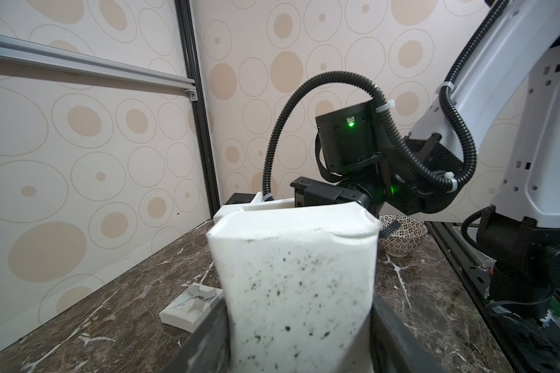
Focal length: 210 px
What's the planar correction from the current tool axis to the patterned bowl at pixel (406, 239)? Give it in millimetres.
You'd move 219 mm right and 198 mm down.
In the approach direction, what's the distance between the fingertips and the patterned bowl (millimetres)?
Around 281 mm to go.
